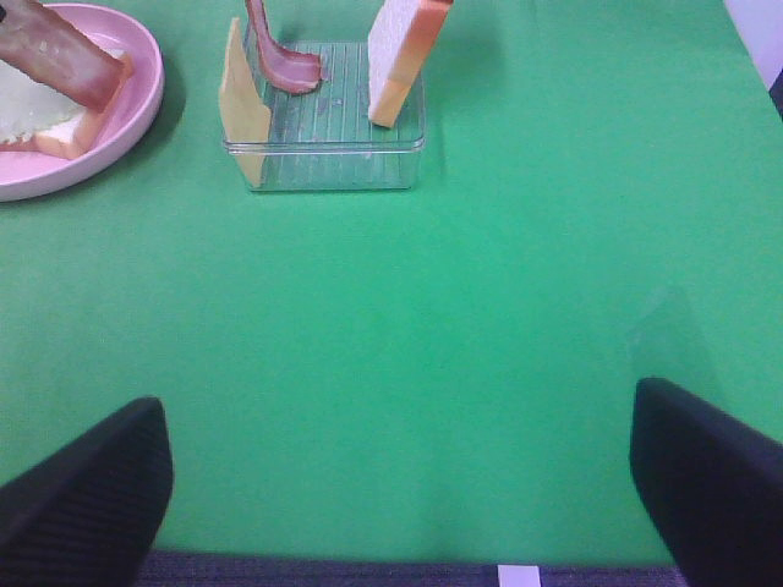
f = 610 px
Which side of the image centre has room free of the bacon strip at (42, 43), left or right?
right
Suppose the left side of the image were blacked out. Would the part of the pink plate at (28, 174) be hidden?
yes
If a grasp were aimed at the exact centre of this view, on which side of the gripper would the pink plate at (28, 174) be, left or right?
left
